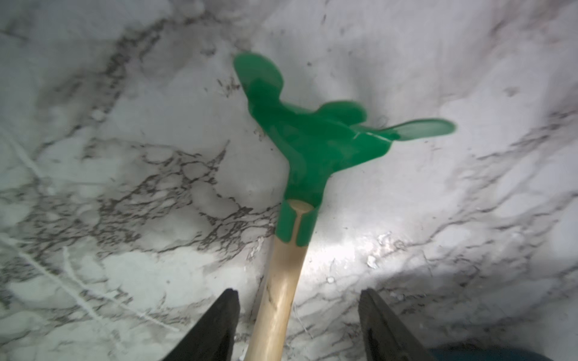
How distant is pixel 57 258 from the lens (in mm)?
111

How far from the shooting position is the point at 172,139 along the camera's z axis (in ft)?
0.314

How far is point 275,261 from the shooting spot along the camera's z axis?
101 mm

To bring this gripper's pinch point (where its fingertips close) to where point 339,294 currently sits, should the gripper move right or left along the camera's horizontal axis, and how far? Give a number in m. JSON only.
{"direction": "right", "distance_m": 0.027}

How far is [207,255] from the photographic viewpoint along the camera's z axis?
0.372 ft

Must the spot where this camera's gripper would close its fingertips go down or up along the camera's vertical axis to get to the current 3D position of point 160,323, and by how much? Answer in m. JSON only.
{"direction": "down", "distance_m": 0.031}

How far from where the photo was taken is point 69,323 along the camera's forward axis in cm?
12.3

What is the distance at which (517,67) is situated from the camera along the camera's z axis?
0.301 ft

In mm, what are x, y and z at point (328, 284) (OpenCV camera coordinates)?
(20, 56, 121)

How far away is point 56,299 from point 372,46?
0.213 m

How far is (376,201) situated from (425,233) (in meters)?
0.036

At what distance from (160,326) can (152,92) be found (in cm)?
12.9

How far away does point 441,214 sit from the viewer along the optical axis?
111 millimetres

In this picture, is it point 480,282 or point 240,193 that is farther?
point 480,282

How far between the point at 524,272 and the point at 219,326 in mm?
177

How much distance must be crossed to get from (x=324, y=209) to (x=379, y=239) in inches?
1.44

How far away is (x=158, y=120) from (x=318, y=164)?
0.255 ft

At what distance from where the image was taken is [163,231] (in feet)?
0.356

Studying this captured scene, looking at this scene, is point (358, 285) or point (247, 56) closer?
point (247, 56)

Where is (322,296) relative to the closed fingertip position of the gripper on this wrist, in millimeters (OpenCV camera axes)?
(17, 14, 28)

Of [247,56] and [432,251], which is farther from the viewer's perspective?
[432,251]

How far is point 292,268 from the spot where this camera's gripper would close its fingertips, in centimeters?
1.2

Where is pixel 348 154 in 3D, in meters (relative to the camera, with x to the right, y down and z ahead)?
(0.026, -0.014, 0.099)

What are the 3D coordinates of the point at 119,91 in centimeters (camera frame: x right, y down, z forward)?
(-7.8, -3.8, 8.9)

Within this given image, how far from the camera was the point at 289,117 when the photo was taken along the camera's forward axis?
0.094 meters
